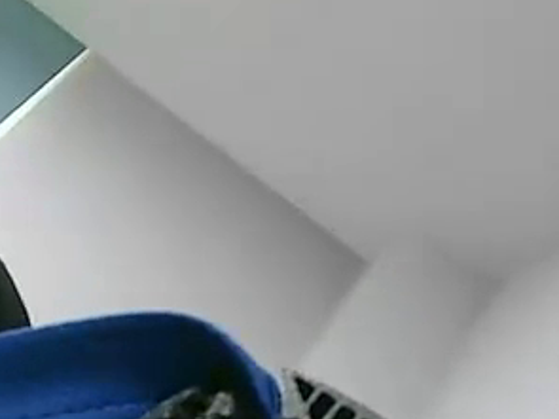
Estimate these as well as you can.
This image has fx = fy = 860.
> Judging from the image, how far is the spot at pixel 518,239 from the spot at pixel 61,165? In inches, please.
30.1 in
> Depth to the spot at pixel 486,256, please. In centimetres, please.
141.0 cm
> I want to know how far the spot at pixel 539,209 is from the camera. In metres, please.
1.268 m
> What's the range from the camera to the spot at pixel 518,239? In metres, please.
1.340 m
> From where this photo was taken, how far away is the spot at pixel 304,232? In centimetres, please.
155.5 cm
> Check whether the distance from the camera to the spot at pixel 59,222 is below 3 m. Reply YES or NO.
YES
